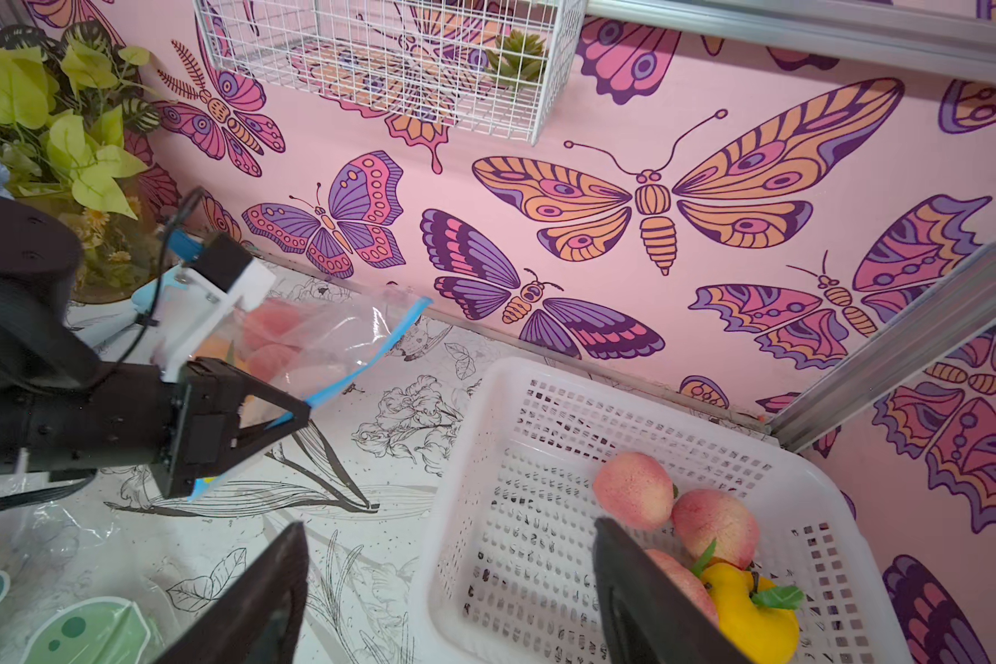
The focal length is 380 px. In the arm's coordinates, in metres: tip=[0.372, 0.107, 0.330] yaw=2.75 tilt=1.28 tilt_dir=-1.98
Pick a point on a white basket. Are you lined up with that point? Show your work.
White basket: pixel (502, 601)
Spot straight below the gripper: below the picture
Error right in the picture ≈ 0.072 m
Error up in the picture ≈ 0.061 m
Picture right, in the arm's axes = (cos(yaw), sin(yaw)) = (cos(2.75), sin(2.75)) = (-0.924, 0.382)
Picture up, in the arm's axes = (-sin(yaw), cos(yaw)) = (-0.382, -0.924)
Move = error right × picture right + error up × picture up = 0.072 × (-0.924, 0.382) + 0.061 × (-0.382, -0.924) = (-0.090, -0.029) m
Goal = tip + move = (0.372, 0.107) + (-0.090, -0.029) = (0.282, 0.078) m
Length of the move = √((-0.090)² + (-0.029)²) = 0.095 m
Lined up (within 0.02 m)? 0.095 ≥ 0.02, so no
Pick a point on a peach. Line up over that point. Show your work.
Peach: pixel (633, 482)
Spot straight below the gripper: below the picture
Error right in the picture ≈ 0.199 m
Error up in the picture ≈ 0.143 m
Picture right, in the arm's axes = (cos(yaw), sin(yaw)) = (cos(2.75), sin(2.75)) = (-0.924, 0.382)
Picture up, in the arm's axes = (-sin(yaw), cos(yaw)) = (-0.382, -0.924)
Move = error right × picture right + error up × picture up = 0.199 × (-0.924, 0.382) + 0.143 × (-0.382, -0.924) = (-0.239, -0.056) m
Goal = tip + move = (0.372, 0.107) + (-0.239, -0.056) = (0.133, 0.051) m
Length of the move = √((-0.239)² + (-0.056)²) = 0.245 m
Lined up before moving (within 0.02 m)? 0.245 ≥ 0.02, so no
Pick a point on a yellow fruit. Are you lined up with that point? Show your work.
Yellow fruit: pixel (759, 629)
Spot straight below the gripper: below the picture
Error right in the picture ≈ 0.267 m
Error up in the picture ≈ 0.035 m
Picture right, in the arm's axes = (cos(yaw), sin(yaw)) = (cos(2.75), sin(2.75)) = (-0.924, 0.382)
Picture up, in the arm's axes = (-sin(yaw), cos(yaw)) = (-0.382, -0.924)
Move = error right × picture right + error up × picture up = 0.267 × (-0.924, 0.382) + 0.035 × (-0.382, -0.924) = (-0.260, 0.070) m
Goal = tip + move = (0.372, 0.107) + (-0.260, 0.070) = (0.112, 0.177) m
Length of the move = √((-0.260)² + 0.070²) = 0.269 m
Lined up (within 0.02 m)? 0.269 ≥ 0.02, so no
